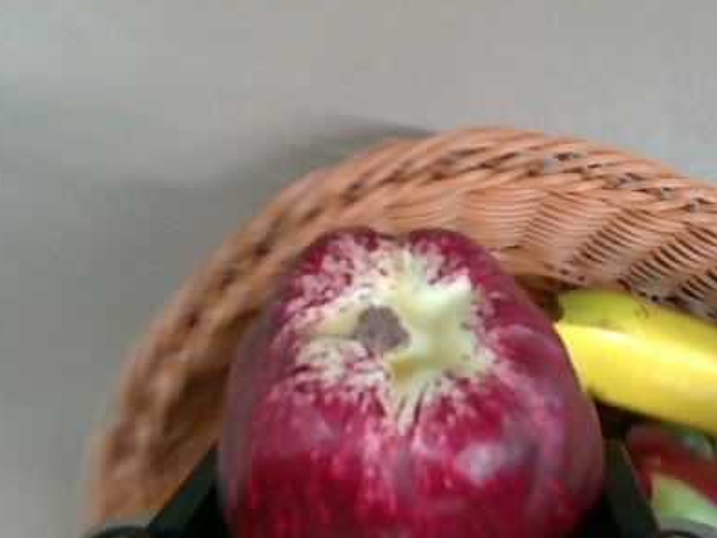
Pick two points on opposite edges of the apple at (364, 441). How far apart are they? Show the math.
Physical size ≈ 6.1 cm
Edges: (219, 441), (601, 441)
Apparent size = 601 - 219 = 382 px
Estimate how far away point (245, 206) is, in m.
0.250
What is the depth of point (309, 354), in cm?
10.0
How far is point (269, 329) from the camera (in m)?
0.108
